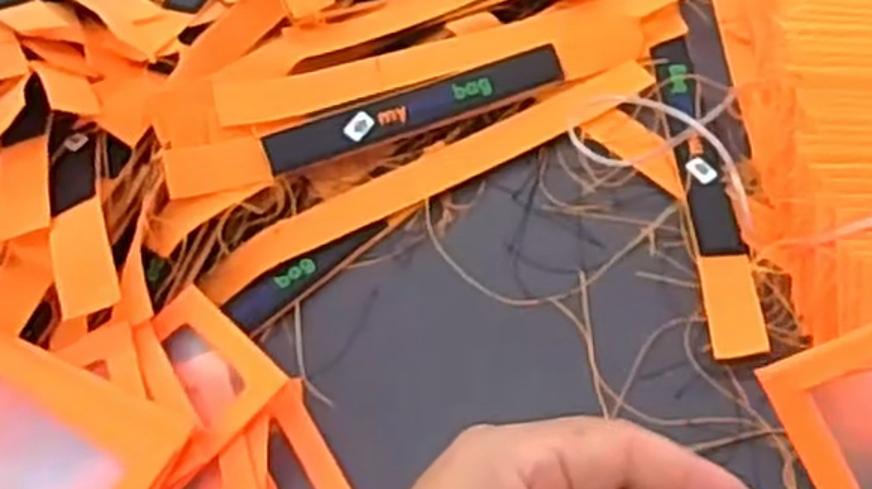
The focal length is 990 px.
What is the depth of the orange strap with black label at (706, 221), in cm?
42.2
